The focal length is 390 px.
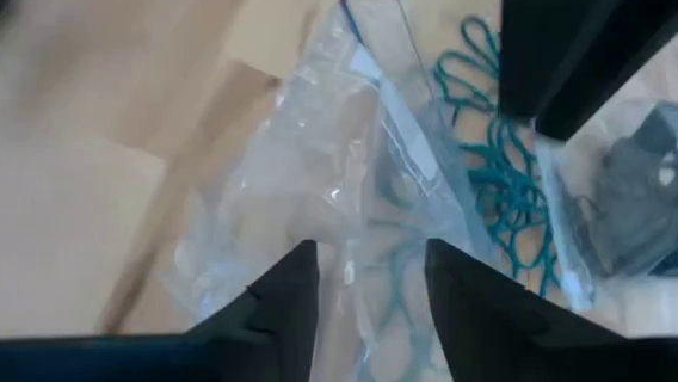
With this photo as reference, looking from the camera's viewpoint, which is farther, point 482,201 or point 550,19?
point 482,201

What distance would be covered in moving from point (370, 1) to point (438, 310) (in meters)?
0.246

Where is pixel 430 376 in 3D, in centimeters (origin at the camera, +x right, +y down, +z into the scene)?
(4.9, 10.0, 20.5)

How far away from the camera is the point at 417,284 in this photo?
220 mm

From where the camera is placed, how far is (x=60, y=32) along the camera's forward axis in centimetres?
19.5

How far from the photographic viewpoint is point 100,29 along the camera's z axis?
0.203 metres

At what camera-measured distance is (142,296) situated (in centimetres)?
17.1

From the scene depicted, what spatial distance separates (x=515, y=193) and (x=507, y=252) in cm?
4.1

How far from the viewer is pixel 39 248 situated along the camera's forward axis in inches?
6.42

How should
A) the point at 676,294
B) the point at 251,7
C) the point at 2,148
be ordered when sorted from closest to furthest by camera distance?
1. the point at 2,148
2. the point at 251,7
3. the point at 676,294

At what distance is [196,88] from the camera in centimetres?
21.1

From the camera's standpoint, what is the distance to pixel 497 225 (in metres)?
0.251

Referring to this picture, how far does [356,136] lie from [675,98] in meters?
0.361

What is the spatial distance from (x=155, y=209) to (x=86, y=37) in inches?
3.87

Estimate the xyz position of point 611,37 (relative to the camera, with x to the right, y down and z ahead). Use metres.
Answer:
(0.091, -0.051, 0.128)

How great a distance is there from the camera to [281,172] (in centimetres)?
21.2

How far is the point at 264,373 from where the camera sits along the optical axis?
0.170ft

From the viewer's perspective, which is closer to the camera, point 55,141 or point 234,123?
point 55,141

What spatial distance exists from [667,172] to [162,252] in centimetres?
33.0

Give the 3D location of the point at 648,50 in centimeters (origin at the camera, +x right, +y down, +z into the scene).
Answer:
(10.3, -4.6, 12.8)

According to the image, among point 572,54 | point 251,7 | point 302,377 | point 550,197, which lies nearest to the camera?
point 302,377

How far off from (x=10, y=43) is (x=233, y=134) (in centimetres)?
11.0

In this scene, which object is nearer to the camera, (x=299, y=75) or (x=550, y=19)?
(x=550, y=19)
